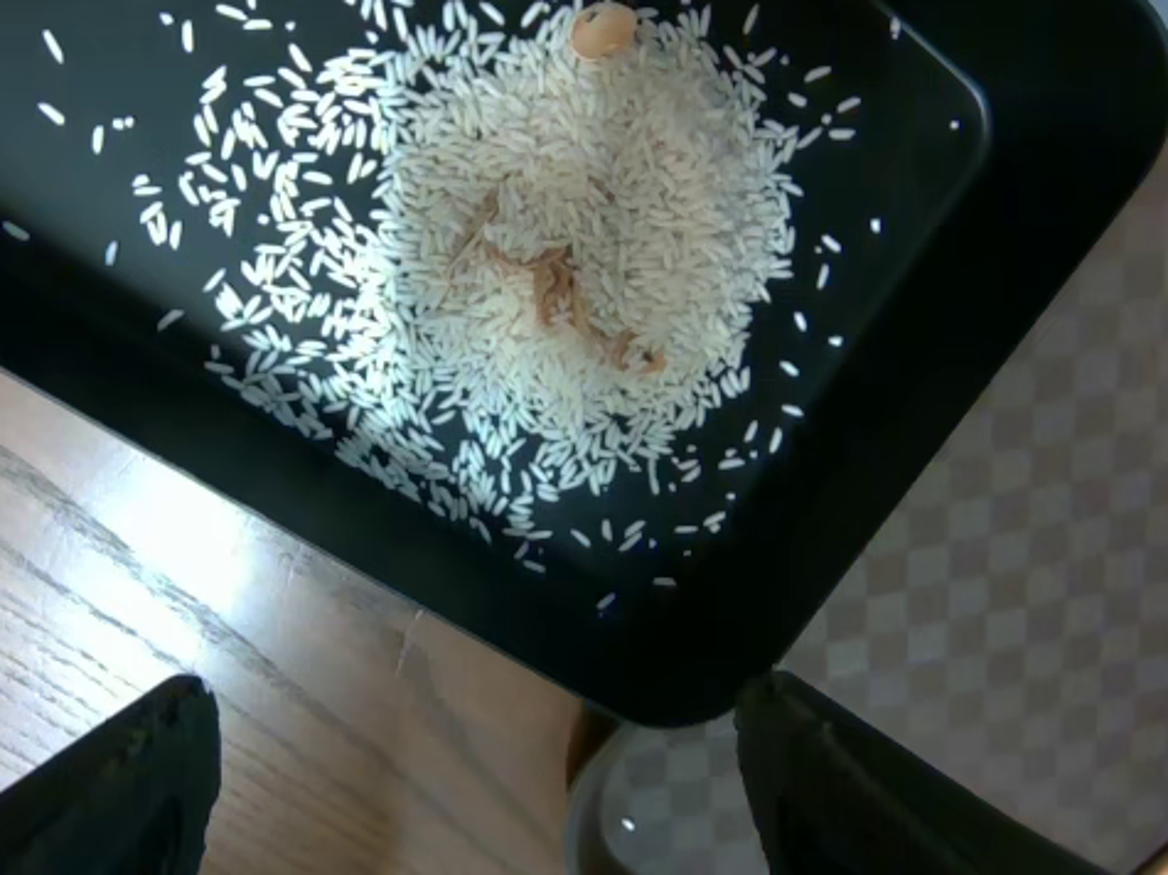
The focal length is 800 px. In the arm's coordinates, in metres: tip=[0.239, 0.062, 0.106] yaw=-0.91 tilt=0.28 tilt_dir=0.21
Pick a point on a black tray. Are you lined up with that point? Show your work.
Black tray: at (1061, 60)
Spot straight below the gripper: (416, 472)
Gap right in the image ≈ 0.145 m
Gap up in the image ≈ 0.100 m
Image right, in the arm's axes = (cos(yaw), sin(yaw)) = (cos(-0.91), sin(-0.91)) = (0.614, -0.790)
Image up, in the arm's axes = (-sin(yaw), cos(yaw)) = (0.790, 0.614)
Move = gap right × image right + gap up × image up = 0.145 × (0.614, -0.790) + 0.100 × (0.790, 0.614) = (0.168, -0.053) m
New position = tip + move = (0.239, 0.062) + (0.168, -0.053) = (0.407, 0.009) m
Distance to move = √(0.168² + (-0.053)²) = 0.176 m
Lined up (within 0.02 m)? 0.176 ≥ 0.02, so no
